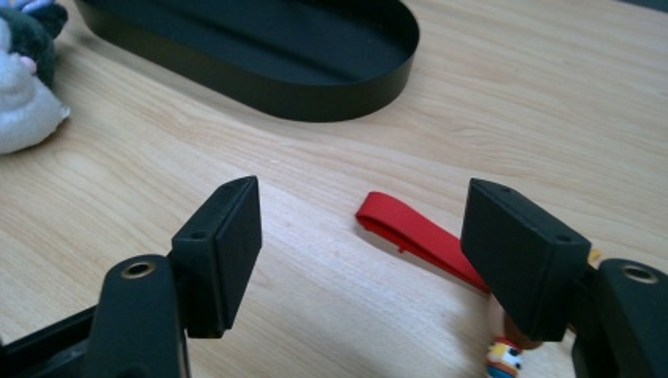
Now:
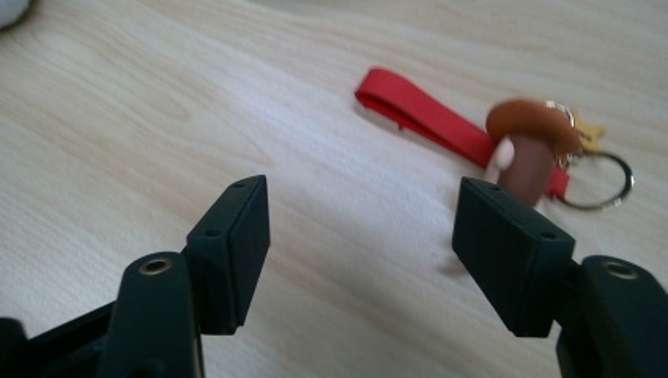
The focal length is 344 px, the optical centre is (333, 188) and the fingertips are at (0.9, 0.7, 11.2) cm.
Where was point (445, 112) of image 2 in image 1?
[442, 234]
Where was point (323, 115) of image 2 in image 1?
[325, 237]
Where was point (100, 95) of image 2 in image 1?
[105, 212]
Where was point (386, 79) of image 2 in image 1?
[384, 202]
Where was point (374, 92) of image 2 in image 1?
[372, 215]
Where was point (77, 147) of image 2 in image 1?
[73, 265]
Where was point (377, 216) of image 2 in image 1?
[380, 346]
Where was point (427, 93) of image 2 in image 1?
[425, 217]
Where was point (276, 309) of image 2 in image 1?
out of view
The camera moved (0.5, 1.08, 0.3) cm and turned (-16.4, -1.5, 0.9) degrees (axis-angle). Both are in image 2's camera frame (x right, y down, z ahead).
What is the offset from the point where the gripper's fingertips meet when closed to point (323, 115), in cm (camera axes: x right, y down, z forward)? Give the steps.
Match in image 1: (325, 237)
Lens distortion: small
Without the rotation = (325, 237) rotated by (16.4, 1.5, -0.9) degrees = (334, 138)
Shift in y = 138 - 115 = 23 px
Pixels from centre = 138 - 188 = -50 px
Depth = (focal length * move down - pixels from centre * move ahead) / shift = (344 * 1.08 - (-50) * 0.3) / 23 = (371.52 - (-15)) / 23 = 386.52 / 23 = 16.8 cm
Right of the camera = (x - centre x) * depth / focal length = (323 - 333) * 16.8 / 344 = -0.5 cm
Down from the camera = (y - centre y) * depth / focal length = (115 - 188) * 16.8 / 344 = -3.6 cm
From the fingertips = (right, down, depth) - fingertips = (-0.5, -3.6, 16.8) - (0.9, 0.7, 11.2) = (-1.4, -4.3, 5.6) cm
Between the fingers? no
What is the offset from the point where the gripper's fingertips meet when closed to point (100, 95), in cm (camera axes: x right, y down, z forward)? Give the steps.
Match in image 1: (105, 212)
Lens distortion: small, but the point shifts too little to triangulate reliably
Estimated depth ~ 17.1 cm
Right of the camera = (x - centre x) * depth / focal length = (100 - 333) * 17.1 / 344 = -11.6 cm
Down from the camera = (y - centre y) * depth / focal length = (95 - 188) * 17.1 / 344 = -4.6 cm
From the fingertips = (right, down, depth) - fingertips = (-11.6, -4.6, 17.1) - (0.9, 0.7, 11.2) = (-12.5, -5.3, 5.9) cm
Between the fingers? no
